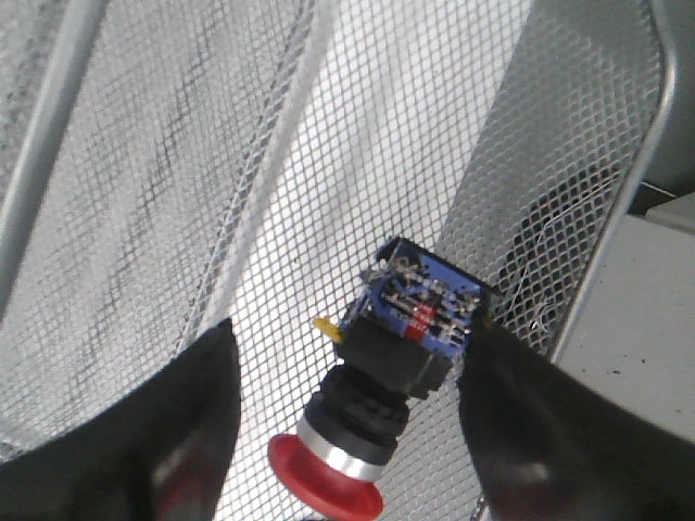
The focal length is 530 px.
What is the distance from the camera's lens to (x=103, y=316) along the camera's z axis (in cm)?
27.6

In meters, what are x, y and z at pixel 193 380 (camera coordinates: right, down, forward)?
(-0.026, 0.024, 0.090)

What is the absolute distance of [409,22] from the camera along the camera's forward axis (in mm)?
264

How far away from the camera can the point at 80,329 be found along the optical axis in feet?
0.904

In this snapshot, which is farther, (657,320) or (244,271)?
(657,320)

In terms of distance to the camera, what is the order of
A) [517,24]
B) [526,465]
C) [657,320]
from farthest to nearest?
[657,320] → [517,24] → [526,465]

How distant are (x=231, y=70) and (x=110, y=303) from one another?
13.4 centimetres

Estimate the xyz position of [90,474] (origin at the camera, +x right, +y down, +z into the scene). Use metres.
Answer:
(-0.030, 0.028, 0.063)

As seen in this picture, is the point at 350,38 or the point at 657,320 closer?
the point at 350,38

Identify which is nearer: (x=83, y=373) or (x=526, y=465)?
(x=526, y=465)

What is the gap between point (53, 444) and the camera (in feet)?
0.230

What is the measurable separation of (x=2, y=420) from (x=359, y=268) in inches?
8.02

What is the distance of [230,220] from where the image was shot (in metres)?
0.274

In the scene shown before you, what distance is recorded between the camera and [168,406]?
0.081 metres

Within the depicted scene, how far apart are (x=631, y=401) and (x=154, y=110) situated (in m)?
0.613

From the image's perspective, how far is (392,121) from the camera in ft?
0.877

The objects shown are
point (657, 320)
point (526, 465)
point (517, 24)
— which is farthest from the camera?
point (657, 320)

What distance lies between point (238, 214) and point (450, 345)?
0.136 m

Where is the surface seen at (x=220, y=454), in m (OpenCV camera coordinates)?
(-0.022, 0.037, 0.091)

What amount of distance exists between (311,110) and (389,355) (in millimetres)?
138

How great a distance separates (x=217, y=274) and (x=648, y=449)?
0.768 ft

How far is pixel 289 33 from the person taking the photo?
26.5 cm

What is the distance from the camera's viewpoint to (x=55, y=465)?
0.213 ft
